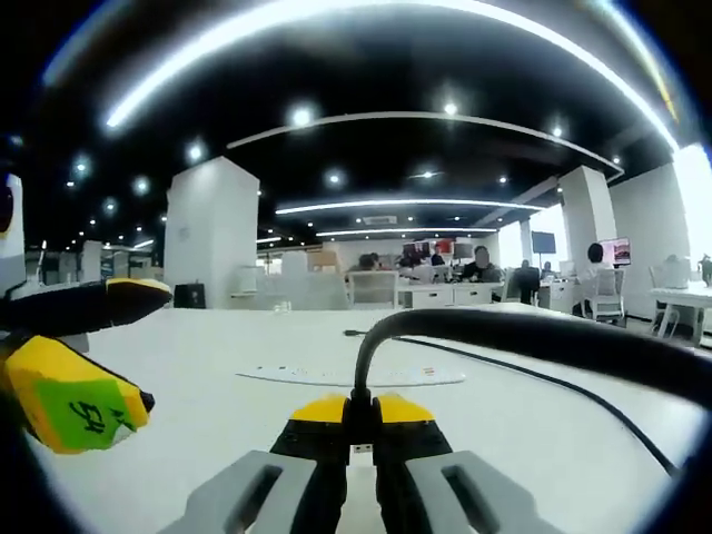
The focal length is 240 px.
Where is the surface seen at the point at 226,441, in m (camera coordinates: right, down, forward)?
(-0.109, 0.130, 0.136)

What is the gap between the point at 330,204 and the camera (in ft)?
16.070

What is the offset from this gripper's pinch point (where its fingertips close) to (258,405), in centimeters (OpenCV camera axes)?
(-11.6, 7.3, 7.6)

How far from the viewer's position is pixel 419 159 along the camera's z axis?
11.308 ft

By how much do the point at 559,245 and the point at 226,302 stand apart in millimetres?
6862

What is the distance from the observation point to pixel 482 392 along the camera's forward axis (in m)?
0.209

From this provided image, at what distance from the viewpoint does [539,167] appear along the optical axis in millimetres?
2988

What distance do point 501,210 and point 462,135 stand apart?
3138mm

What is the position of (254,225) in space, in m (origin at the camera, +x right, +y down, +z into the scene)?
(-1.540, -0.819, 3.138)

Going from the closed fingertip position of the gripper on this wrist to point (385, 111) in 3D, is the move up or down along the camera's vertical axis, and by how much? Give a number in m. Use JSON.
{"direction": "up", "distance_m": 1.917}

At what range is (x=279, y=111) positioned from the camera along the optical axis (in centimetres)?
215.1

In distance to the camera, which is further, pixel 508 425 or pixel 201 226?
pixel 201 226

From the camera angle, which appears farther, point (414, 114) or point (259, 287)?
point (414, 114)

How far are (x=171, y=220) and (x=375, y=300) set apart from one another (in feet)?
9.172

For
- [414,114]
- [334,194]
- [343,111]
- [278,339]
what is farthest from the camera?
[334,194]

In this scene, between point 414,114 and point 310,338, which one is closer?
point 310,338

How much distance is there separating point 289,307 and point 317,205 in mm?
4324

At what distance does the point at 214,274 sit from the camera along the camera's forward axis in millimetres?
2288

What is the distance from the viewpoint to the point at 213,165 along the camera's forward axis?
2.248 meters

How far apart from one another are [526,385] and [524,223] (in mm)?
6662

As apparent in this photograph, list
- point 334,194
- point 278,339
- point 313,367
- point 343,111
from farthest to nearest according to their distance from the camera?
1. point 334,194
2. point 343,111
3. point 278,339
4. point 313,367

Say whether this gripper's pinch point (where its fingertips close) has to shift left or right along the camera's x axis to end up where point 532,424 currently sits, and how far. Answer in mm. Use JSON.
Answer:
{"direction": "right", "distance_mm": 134}

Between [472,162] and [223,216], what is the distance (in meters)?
3.927

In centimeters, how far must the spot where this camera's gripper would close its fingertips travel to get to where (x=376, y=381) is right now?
15.3

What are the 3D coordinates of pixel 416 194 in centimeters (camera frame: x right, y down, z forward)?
(126.1, -192.7, 485.6)

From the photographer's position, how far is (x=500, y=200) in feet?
15.854

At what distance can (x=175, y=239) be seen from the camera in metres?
2.294
